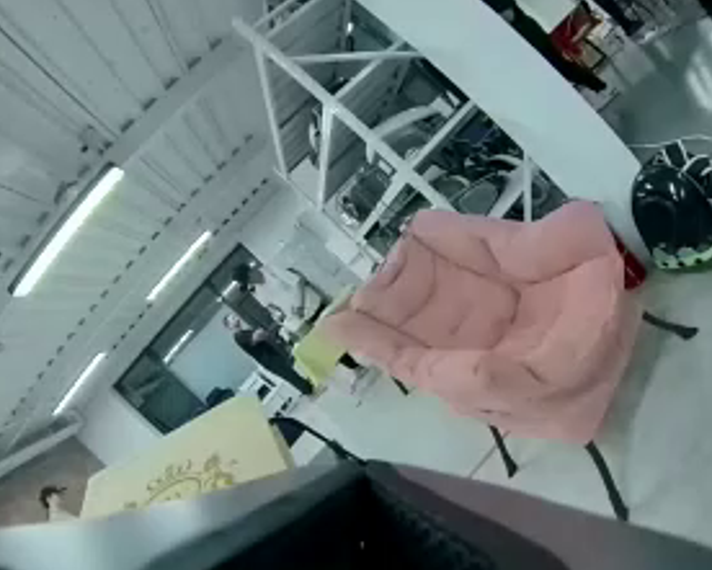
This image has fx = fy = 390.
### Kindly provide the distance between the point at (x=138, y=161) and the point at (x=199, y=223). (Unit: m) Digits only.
1.81

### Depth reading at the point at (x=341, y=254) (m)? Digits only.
6.14

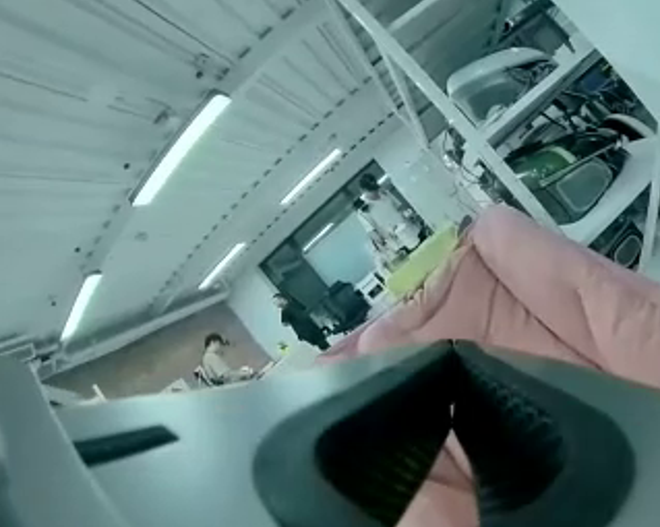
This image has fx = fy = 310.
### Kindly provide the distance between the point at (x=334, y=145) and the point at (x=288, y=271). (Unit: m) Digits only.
2.22

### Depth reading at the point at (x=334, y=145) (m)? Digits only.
4.60

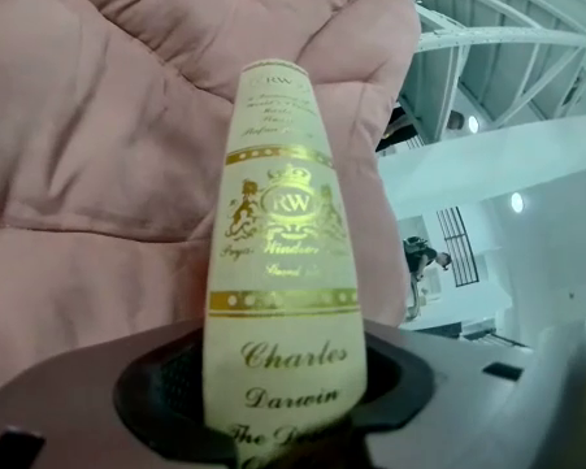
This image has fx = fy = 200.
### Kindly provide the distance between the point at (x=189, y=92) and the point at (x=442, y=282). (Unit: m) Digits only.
3.44

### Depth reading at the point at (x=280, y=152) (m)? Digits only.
0.09

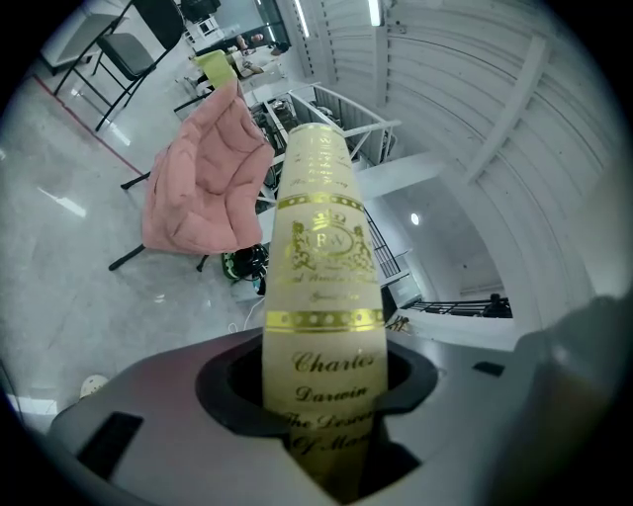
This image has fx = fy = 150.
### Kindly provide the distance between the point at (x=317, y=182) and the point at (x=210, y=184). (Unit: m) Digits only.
1.00

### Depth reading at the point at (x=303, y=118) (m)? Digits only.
1.86

